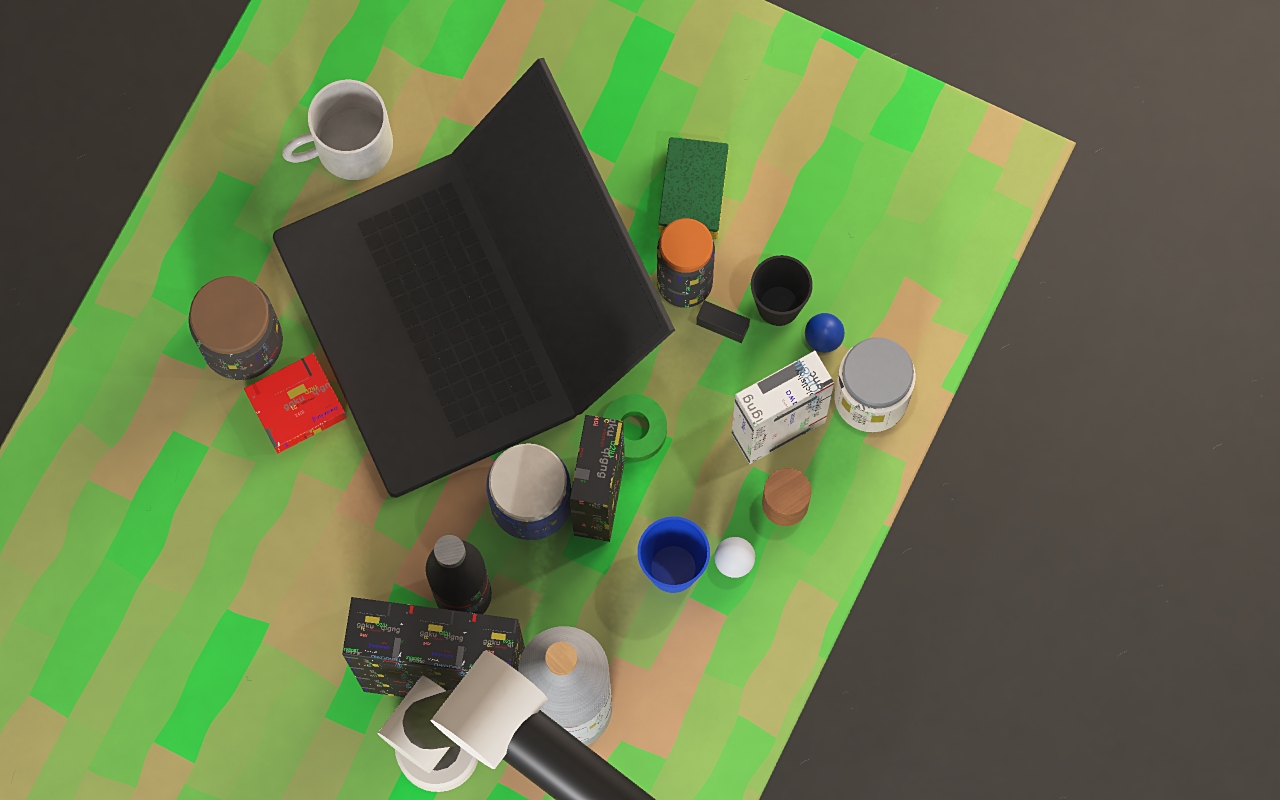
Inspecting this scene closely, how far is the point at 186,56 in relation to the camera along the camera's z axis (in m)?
4.24

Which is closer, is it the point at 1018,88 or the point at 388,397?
the point at 388,397

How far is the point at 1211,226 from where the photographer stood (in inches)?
164.37

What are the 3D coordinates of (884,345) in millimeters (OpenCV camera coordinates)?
(254, -57, 3233)

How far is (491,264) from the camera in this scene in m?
3.36

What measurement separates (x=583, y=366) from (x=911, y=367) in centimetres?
34.6

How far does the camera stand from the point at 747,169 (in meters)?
3.40

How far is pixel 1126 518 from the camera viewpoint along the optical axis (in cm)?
407.6

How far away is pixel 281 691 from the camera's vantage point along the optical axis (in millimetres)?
3255

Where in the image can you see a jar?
[685, 263]

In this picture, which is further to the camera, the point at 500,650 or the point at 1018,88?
the point at 1018,88

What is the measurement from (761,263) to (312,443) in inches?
20.29

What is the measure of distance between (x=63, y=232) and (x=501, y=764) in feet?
4.22

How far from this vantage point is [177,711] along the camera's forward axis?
3250 millimetres

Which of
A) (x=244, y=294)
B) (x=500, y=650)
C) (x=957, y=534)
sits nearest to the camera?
(x=500, y=650)

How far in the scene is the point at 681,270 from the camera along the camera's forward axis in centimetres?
322.7

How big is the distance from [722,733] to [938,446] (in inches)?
37.65

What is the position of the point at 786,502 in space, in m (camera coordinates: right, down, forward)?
(0.153, 0.107, 3.242)
